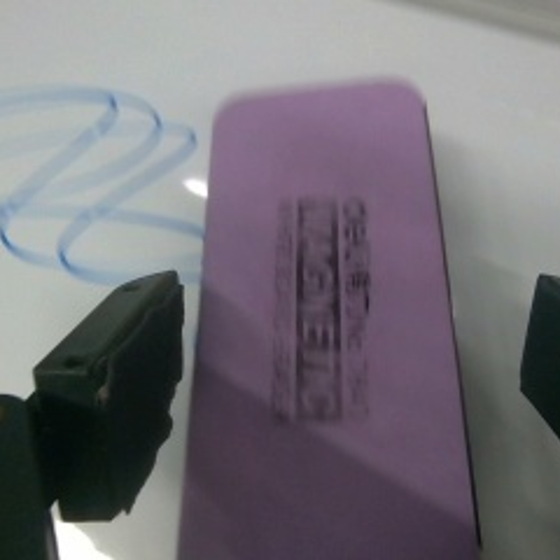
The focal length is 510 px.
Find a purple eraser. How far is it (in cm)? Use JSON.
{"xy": [330, 472], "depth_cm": 9.2}
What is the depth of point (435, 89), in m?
0.151
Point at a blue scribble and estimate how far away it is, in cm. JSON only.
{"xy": [36, 201], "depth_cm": 15.6}
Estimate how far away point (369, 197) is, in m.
0.113
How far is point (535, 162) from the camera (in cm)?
13.8
